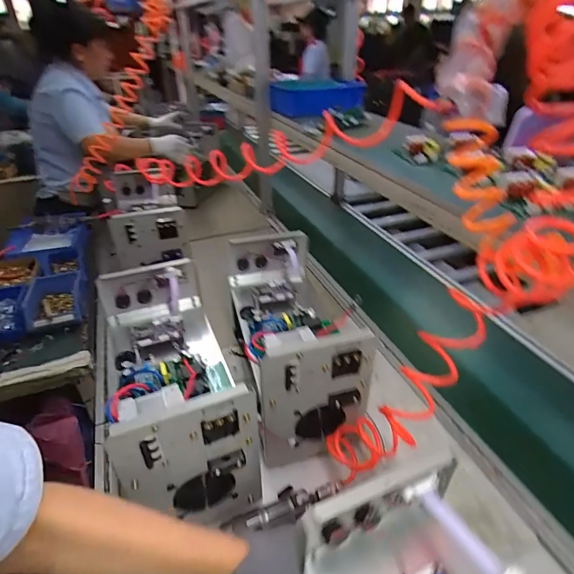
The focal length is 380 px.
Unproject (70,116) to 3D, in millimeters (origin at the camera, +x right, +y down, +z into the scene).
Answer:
(-792, -623, 1407)

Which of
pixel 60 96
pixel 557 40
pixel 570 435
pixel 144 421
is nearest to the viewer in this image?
pixel 557 40

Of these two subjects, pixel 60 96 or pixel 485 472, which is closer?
pixel 485 472

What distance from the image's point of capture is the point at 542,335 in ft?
3.255

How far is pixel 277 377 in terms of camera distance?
1.842 ft

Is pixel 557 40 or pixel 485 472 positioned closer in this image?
pixel 557 40

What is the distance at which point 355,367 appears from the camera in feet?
1.925

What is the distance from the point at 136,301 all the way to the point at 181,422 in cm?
34.6

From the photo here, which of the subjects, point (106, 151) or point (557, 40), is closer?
point (557, 40)

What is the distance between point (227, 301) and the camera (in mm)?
1193

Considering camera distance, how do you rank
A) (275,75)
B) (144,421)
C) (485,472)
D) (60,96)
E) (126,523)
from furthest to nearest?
1. (275,75)
2. (60,96)
3. (485,472)
4. (144,421)
5. (126,523)

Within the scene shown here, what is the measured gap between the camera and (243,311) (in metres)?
0.776

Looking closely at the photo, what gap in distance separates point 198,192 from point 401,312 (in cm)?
101.8

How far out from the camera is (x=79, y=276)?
1.023 meters

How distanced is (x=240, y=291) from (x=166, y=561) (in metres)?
0.579

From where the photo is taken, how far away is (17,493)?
11.95 inches

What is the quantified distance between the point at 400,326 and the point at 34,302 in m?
1.109

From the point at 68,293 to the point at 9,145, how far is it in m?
1.692

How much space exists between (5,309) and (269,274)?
67.5cm

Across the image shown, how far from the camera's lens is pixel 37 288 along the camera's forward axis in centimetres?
102.4

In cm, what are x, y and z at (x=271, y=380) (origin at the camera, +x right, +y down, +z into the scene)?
(-2.2, 13.7, 56.4)

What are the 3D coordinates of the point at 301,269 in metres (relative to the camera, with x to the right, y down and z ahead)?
(0.034, -0.043, 0.919)

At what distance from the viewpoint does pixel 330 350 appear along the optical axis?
1.844 feet
